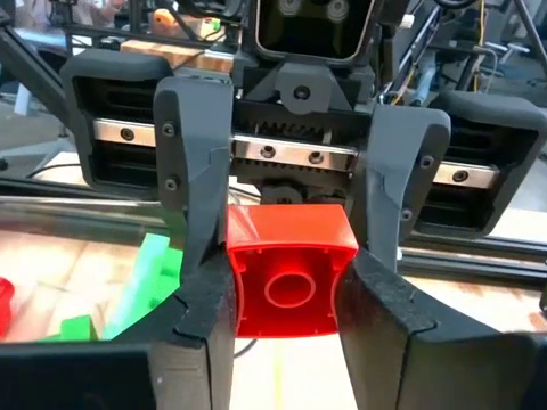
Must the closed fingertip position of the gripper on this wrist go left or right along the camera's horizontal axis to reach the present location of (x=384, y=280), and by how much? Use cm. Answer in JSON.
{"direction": "right", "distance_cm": 1.9}

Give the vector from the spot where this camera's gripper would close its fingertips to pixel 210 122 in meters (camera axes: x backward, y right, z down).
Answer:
(-0.015, -0.026, -0.045)

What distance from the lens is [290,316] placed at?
9.7cm

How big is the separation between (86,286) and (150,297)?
11.6 centimetres

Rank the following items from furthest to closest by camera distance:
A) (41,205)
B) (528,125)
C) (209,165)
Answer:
(41,205) → (528,125) → (209,165)

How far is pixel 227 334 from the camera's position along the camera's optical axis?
0.077 m

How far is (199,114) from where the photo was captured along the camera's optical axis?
0.126 m

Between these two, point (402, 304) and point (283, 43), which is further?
point (283, 43)

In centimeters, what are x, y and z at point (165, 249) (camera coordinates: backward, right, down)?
(-28.2, -8.3, 3.5)

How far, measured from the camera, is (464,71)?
4.070 metres

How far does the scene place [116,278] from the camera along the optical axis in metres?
0.333

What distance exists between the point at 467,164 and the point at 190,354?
14.3cm

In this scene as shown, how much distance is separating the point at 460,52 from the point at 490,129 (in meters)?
4.480

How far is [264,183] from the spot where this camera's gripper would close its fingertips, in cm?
5.8

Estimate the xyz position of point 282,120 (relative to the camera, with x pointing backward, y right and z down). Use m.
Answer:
(-0.152, 0.003, -0.035)

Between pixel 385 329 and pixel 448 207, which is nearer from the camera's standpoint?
pixel 385 329

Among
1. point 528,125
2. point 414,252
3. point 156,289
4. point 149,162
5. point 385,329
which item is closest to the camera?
point 385,329

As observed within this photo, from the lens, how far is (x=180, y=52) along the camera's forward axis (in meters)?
1.221

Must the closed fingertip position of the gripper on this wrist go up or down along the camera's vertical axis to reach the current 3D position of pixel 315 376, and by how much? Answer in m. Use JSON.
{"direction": "down", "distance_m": 0.113}

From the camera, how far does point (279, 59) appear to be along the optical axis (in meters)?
0.154

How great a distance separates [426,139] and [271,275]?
0.082 m

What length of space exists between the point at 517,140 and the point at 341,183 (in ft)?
0.228

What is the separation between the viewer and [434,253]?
425 millimetres

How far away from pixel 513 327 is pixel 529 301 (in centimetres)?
5.7

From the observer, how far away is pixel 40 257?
0.336 meters

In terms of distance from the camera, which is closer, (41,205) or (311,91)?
(311,91)

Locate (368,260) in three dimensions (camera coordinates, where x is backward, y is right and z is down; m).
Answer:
(-0.093, 0.023, 0.014)
